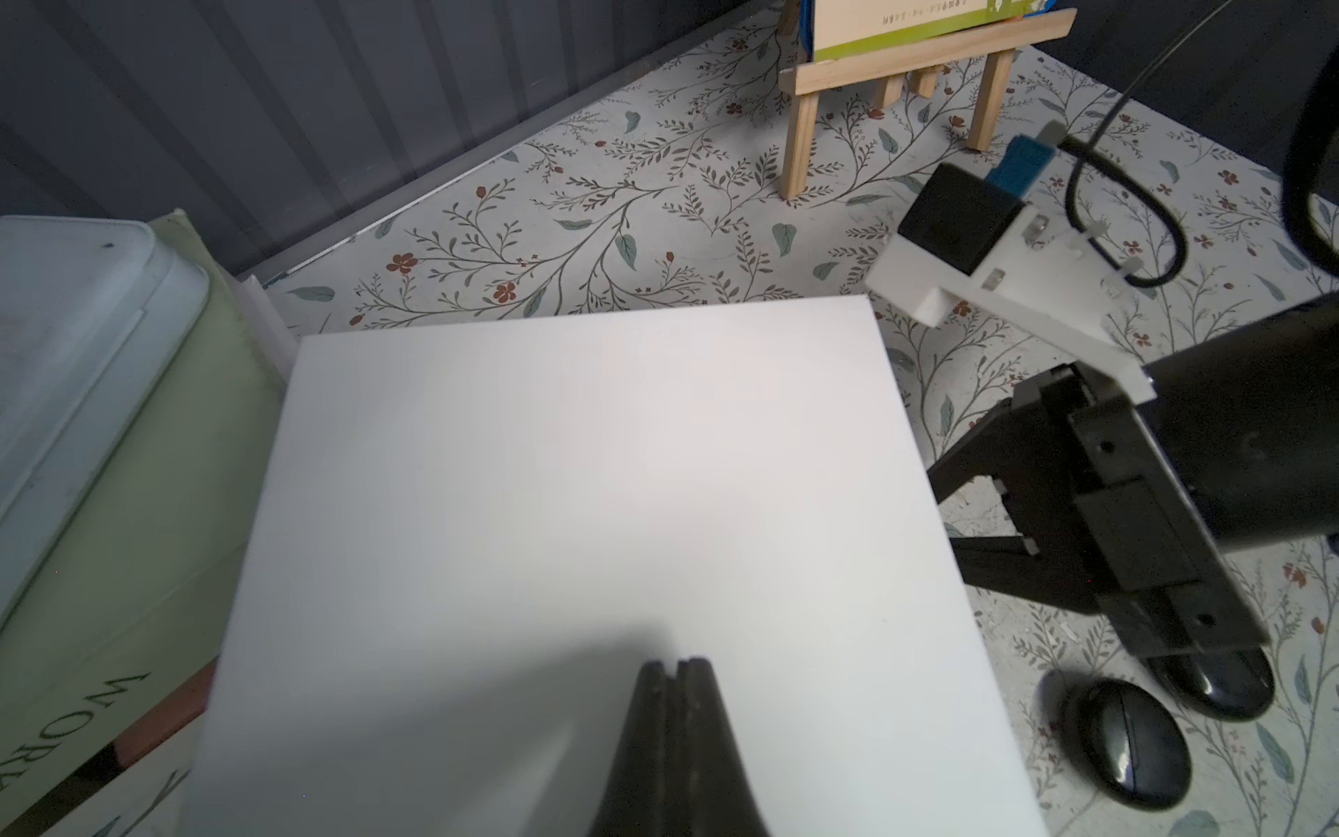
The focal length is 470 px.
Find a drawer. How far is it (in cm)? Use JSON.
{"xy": [579, 471], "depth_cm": 11.6}
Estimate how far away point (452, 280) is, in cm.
31.9
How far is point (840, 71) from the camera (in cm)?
29.6
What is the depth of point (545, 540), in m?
0.109
